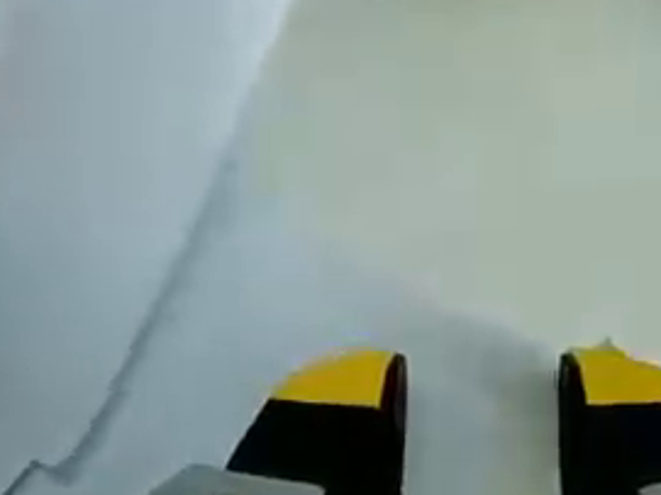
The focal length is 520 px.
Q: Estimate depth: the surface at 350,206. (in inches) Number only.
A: 8.1
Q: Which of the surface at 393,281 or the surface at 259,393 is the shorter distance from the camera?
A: surface at 259,393
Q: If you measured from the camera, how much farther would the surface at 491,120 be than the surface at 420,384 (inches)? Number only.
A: 4.9
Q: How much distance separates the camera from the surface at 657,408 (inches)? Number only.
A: 2.9
